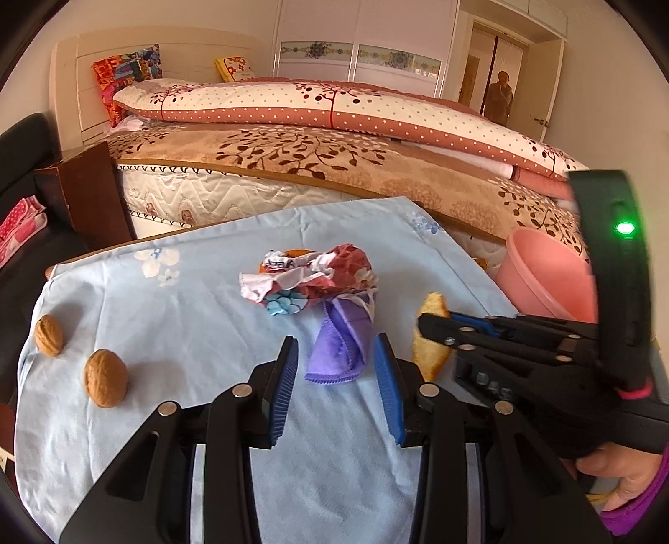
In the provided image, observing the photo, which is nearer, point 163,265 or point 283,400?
point 283,400

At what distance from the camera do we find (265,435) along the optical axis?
0.063 metres

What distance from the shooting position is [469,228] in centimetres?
41.0

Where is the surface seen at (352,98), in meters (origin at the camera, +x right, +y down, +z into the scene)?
(0.042, -0.447, 0.535)

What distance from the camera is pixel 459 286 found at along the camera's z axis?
23.8cm

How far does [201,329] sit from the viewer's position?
17.0 cm

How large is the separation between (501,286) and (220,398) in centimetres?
32.7

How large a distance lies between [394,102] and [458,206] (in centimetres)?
33.9

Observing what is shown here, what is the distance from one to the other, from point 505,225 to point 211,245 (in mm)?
465

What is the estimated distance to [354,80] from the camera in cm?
201.0

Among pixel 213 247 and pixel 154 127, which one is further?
pixel 154 127

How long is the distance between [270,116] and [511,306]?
0.692 meters

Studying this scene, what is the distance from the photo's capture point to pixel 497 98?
2262mm

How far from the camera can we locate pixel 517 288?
242mm

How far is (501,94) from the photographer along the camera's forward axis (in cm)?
218.8

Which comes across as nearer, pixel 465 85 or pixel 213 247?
pixel 213 247

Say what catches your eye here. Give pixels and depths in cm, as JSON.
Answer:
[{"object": "orange peel", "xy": [429, 357], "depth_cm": 16.1}, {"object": "light blue cloth", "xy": [176, 318], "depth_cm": 17.2}, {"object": "bed", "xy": [335, 138], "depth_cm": 53.0}, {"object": "purple face mask", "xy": [341, 343], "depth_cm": 15.5}]

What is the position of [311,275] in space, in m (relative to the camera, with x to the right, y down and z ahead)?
(-0.014, 0.000, 0.147)
